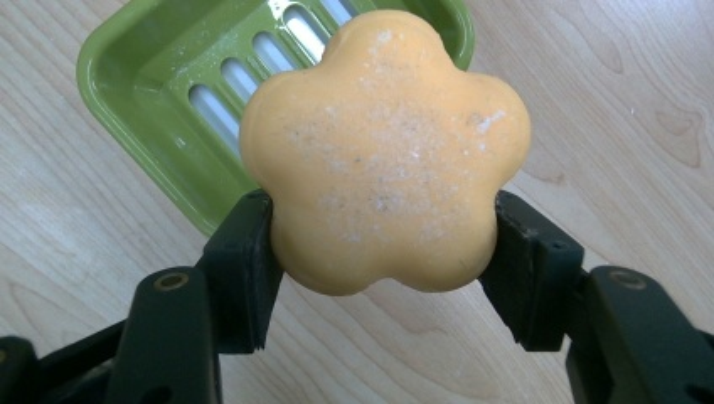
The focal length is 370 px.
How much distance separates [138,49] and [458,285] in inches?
5.26

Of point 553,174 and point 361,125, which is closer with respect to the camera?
point 361,125

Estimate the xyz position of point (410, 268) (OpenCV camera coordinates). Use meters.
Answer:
(0.011, 0.014, 0.075)

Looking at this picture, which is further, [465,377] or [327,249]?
[465,377]

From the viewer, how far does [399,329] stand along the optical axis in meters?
0.177

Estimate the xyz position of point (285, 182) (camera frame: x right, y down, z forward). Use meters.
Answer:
(-0.014, -0.004, 0.072)

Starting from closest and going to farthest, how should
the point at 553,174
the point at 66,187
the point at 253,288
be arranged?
the point at 253,288 < the point at 66,187 < the point at 553,174

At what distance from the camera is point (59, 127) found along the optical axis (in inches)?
6.08

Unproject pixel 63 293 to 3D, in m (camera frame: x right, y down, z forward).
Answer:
(-0.131, 0.041, 0.163)

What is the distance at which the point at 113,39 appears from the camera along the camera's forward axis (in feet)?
0.395

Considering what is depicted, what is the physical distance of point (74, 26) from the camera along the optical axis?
0.496 feet

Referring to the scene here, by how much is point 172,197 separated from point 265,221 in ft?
0.233

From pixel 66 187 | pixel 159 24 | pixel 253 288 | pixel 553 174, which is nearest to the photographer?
pixel 253 288

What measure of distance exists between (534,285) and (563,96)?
143 mm

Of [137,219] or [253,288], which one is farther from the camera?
[137,219]

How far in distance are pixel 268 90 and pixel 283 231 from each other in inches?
1.12

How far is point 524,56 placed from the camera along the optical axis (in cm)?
17.6

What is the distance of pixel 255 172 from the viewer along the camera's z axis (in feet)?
0.241

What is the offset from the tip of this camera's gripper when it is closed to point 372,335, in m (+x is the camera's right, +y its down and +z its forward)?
(-0.001, 0.059, 0.066)

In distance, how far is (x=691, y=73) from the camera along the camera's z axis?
178 mm

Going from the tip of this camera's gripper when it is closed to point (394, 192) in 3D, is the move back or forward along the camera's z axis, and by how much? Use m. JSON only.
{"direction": "back", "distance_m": 0.041}

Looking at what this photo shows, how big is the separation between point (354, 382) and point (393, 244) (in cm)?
13.5

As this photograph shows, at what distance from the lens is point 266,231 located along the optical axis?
0.078 meters

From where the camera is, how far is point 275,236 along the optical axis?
0.079m

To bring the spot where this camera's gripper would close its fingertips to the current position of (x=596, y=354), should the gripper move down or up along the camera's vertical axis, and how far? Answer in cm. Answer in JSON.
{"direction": "down", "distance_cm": 2.0}

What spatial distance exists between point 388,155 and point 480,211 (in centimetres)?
2.3

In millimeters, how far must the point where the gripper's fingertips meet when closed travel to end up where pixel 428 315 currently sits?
84
